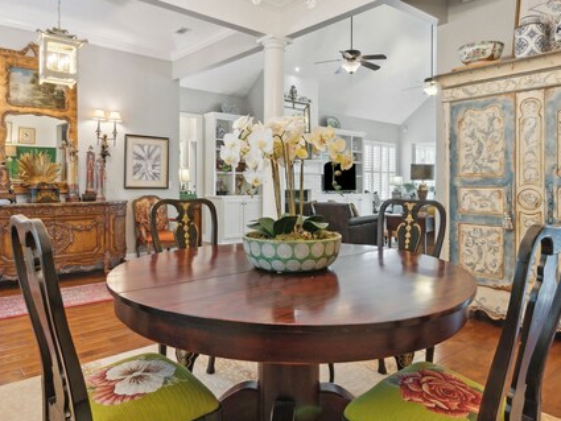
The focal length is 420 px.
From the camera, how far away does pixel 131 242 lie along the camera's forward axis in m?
5.75

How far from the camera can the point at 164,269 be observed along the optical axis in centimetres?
164

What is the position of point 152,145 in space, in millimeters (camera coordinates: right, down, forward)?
(-1791, -913, 5897)

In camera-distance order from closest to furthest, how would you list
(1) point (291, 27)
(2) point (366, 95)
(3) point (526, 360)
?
(3) point (526, 360)
(1) point (291, 27)
(2) point (366, 95)

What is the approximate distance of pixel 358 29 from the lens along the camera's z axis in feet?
24.2

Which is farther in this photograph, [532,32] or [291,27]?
[291,27]

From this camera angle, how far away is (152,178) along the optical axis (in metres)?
5.92

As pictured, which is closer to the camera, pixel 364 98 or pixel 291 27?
pixel 291 27

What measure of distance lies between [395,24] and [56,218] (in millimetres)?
6419

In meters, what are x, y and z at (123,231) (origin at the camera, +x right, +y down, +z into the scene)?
(-1.92, 0.25, 5.22)

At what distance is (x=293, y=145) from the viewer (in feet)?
5.24

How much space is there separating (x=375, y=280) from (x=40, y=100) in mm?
4894

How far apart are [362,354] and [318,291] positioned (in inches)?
11.9

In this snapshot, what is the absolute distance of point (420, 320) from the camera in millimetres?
1058

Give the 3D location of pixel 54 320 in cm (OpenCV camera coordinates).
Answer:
(-52, 25, 99)

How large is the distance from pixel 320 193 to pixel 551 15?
6.30 m

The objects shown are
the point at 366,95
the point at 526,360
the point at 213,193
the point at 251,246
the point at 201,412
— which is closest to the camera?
the point at 526,360

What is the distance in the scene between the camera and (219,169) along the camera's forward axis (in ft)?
25.9

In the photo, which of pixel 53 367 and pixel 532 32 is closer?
pixel 53 367

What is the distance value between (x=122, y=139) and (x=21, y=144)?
1.17 m

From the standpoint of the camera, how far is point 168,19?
478cm

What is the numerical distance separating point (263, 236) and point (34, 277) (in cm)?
80

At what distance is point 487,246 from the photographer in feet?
10.7
